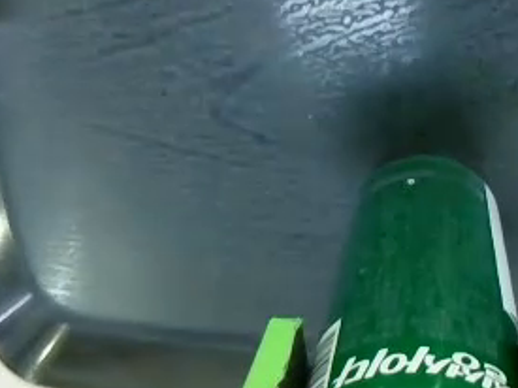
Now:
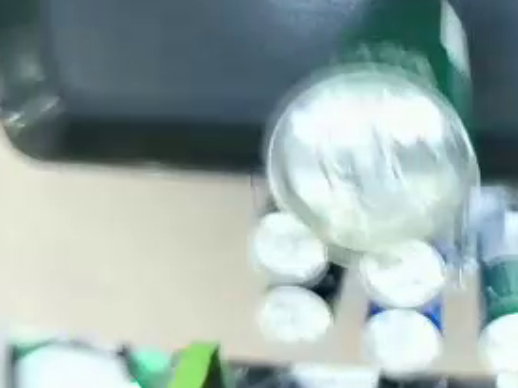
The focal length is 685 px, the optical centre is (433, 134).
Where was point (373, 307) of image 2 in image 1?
out of view
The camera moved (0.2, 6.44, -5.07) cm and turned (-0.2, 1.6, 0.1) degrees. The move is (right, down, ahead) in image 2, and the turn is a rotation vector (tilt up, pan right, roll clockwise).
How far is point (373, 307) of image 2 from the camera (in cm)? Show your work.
In image 1: out of view, so can't triangulate
Depth by eye ~ 42.4 cm
